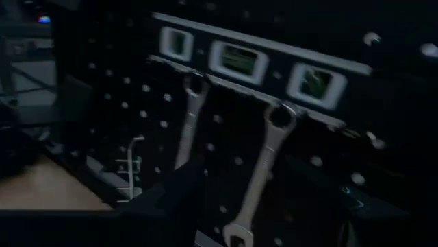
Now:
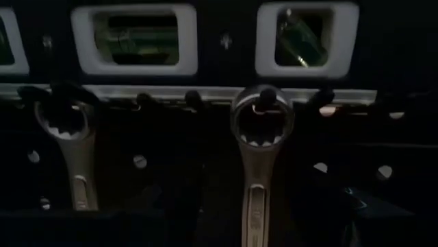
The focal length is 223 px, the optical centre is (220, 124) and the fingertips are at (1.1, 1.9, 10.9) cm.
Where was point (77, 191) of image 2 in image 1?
[188, 120]
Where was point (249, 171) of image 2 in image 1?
[268, 140]
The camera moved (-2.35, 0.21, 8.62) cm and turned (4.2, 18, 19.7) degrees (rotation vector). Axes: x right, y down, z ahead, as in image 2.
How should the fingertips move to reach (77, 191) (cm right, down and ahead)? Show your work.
Same point in image 1: (188, 120)
Lens distortion: small, but the shift is too small to rely on once the turn is undone
Depth ≈ 9.2 cm
Right of the camera = (x - centre x) · depth / focal length = (77 - 220) · 9.2 / 223 = -5.9 cm
Down from the camera = (y - centre y) · depth / focal length = (191 - 124) · 9.2 / 223 = 2.8 cm
Offset = (right, down, depth) - fingertips = (-5.9, 2.8, 9.2) - (1.1, 1.9, 10.9) = (-7.0, 0.9, -1.7) cm
Is that point where the fingertips would close? no
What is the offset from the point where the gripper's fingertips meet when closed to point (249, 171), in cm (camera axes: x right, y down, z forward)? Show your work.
Same point in image 1: (268, 140)
Lens distortion: small
With the camera's turn undone = (268, 140) rotated by (-4.2, -18, -19.7) degrees = (204, 151)
Disparity in x = 204 - 249 = -45 px
Pixels from centre = 204 - 220 = -16 px
Depth = (focal length · move right - pixels from centre · move ahead) / disparity = (223 · (-2.35) - (-16) · 8.62) / (-45) = (-524.05 - (-137.92)) / (-45) = -386.13 / (-45) = 8.6 cm
Right of the camera = (x - centre x) · depth / focal length = (249 - 220) · 8.6 / 223 = 1.1 cm
Down from the camera = (y - centre y) · depth / focal length = (171 - 124) · 8.6 / 223 = 1.8 cm
Offset = (right, down, depth) - fingertips = (1.1, 1.8, 8.6) - (1.1, 1.9, 10.9) = (0.0, -0.1, -2.3) cm
Is that point where the fingertips would close? yes
